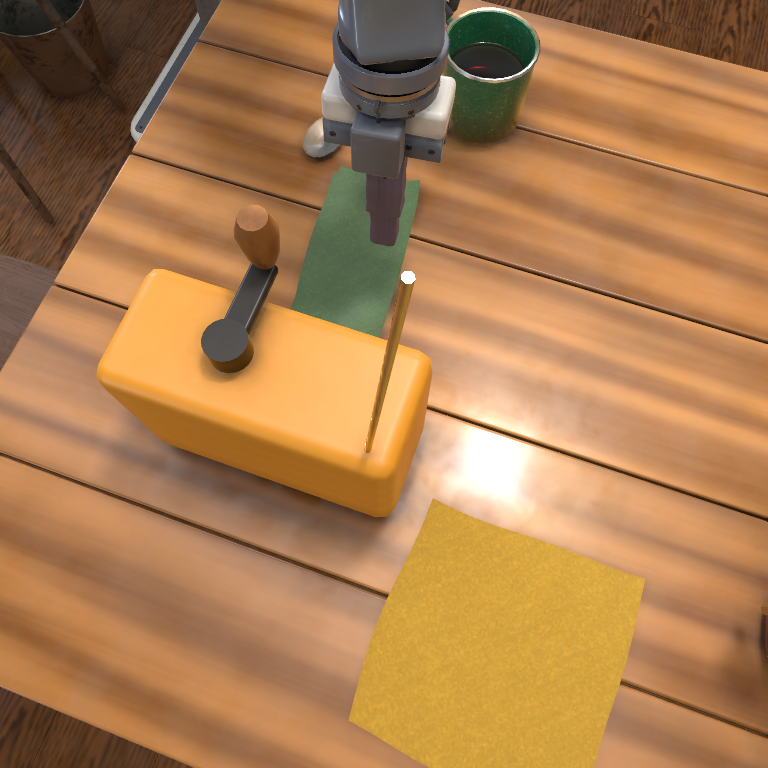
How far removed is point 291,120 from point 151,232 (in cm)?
17.5

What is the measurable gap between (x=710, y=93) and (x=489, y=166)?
9.38 inches

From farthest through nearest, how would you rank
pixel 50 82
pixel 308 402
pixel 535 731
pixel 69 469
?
1. pixel 50 82
2. pixel 69 469
3. pixel 535 731
4. pixel 308 402

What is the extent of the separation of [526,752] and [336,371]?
0.959 ft

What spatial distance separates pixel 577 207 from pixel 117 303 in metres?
0.419

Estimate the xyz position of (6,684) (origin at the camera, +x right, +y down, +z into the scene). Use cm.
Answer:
(-26.7, 21.3, 48.3)

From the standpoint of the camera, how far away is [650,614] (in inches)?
19.61

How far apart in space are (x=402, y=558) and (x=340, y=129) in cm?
30.9

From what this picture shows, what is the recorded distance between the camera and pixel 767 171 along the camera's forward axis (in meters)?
0.638

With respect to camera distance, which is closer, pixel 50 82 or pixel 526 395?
pixel 526 395

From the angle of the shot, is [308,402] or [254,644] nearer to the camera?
[308,402]

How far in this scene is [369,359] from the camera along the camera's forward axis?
1.376ft

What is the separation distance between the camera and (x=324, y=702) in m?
0.478

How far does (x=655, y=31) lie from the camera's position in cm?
172.6

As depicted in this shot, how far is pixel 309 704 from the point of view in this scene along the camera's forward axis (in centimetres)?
47.8

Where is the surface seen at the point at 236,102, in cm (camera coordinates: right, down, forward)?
(-14.5, -27.6, 67.0)

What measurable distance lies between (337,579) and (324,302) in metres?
0.230

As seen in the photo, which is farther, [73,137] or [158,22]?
[158,22]

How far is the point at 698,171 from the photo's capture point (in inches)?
25.12

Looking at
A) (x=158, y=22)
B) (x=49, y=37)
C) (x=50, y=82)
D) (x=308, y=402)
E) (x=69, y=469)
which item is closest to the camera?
(x=308, y=402)

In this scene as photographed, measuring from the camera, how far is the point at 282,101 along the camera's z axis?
670 mm

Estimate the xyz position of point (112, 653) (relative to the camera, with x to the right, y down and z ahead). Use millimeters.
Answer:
(-195, 193, 490)

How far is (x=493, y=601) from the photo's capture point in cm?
50.1
